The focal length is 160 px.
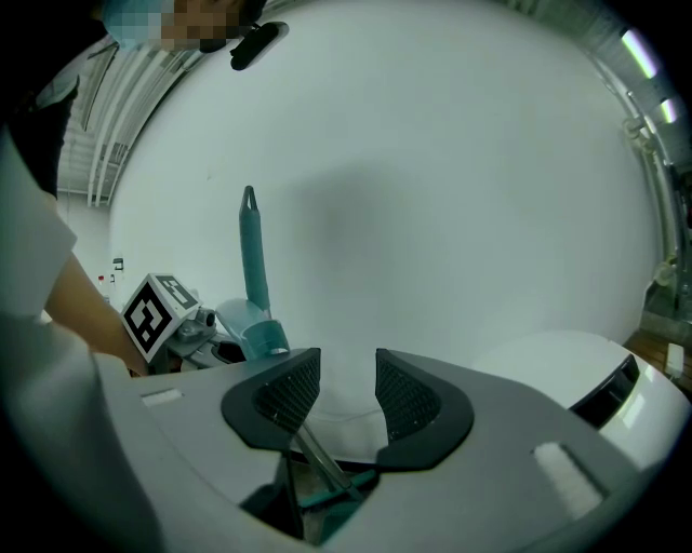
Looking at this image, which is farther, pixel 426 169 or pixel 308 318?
pixel 308 318

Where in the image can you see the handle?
[254, 260]

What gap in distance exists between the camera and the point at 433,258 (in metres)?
0.26

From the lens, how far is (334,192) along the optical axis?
285 millimetres

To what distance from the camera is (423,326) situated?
27.2 cm

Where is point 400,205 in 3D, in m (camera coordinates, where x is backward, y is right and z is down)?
(-0.264, 0.091, -0.115)

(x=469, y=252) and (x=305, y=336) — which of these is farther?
(x=305, y=336)

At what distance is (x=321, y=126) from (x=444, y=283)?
0.40 metres

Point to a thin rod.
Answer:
[316,459]

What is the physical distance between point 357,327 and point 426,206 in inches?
9.95

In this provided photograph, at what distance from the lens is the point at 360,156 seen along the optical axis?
0.884 ft

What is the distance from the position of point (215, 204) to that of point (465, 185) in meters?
0.58

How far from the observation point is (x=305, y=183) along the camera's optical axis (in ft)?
0.97

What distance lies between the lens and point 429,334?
27.1cm

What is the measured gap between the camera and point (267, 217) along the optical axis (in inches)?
12.52

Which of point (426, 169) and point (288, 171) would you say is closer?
point (426, 169)

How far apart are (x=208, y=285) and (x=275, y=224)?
11.35 inches

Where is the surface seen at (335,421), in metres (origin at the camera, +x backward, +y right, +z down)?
(-0.331, -0.032, 0.389)

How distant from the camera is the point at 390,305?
28.2 cm
